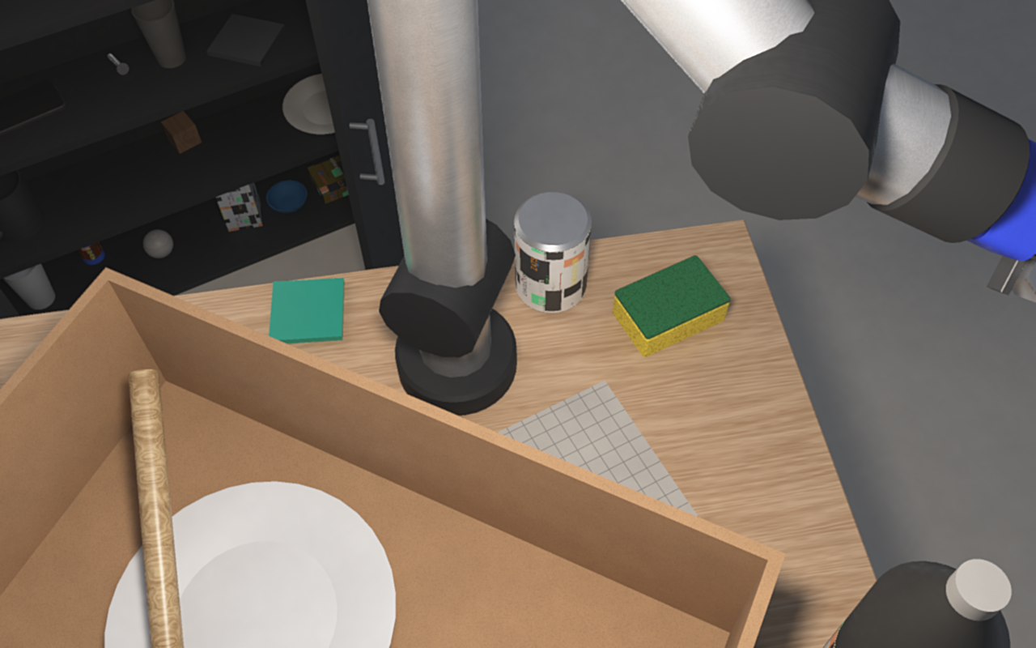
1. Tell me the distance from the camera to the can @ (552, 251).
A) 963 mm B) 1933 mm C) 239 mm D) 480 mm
A
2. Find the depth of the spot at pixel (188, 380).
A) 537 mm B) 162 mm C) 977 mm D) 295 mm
C
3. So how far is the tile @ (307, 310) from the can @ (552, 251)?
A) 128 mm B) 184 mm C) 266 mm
C
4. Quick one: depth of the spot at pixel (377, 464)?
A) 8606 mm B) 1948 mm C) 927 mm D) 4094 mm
C
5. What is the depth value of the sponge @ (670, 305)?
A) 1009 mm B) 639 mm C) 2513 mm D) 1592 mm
A
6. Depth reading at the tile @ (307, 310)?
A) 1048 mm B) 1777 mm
A
